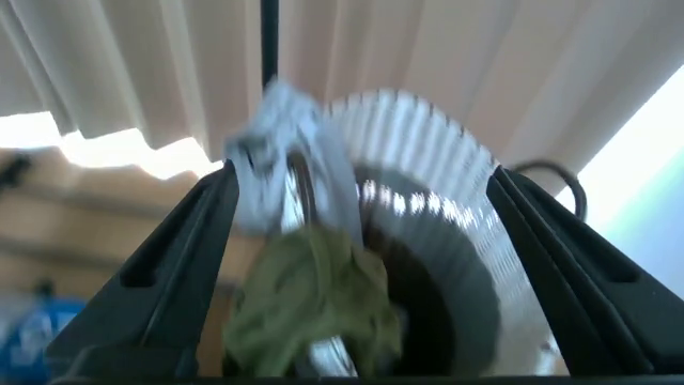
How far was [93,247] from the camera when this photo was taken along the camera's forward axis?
0.74 metres

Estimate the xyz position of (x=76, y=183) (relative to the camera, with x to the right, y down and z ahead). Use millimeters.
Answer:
(-639, -26, 836)

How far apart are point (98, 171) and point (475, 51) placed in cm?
94.0

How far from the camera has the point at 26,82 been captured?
796mm

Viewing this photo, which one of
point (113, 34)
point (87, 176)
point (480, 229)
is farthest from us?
point (87, 176)

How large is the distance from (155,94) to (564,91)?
3.061 feet

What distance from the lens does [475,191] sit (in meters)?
0.52

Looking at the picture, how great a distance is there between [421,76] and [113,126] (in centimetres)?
78.5

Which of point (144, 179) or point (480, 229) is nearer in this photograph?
point (480, 229)

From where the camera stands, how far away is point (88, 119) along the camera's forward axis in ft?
2.80

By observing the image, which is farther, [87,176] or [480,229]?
[87,176]

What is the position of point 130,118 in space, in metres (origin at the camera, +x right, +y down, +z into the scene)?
(-0.526, -0.191, 0.871)

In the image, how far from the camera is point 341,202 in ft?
1.40

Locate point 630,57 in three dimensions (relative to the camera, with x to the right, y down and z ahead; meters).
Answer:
(0.566, -0.267, 0.671)

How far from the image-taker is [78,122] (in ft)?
2.79

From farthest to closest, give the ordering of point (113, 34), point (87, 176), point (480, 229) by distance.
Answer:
1. point (87, 176)
2. point (113, 34)
3. point (480, 229)

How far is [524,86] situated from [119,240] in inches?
39.01

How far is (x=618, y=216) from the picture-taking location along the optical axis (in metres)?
0.78

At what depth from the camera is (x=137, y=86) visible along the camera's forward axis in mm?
773

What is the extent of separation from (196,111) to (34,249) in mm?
450

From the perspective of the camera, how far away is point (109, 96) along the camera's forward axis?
82.7 centimetres

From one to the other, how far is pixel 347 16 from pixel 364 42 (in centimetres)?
6.5

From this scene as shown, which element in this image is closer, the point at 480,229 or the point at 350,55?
the point at 480,229
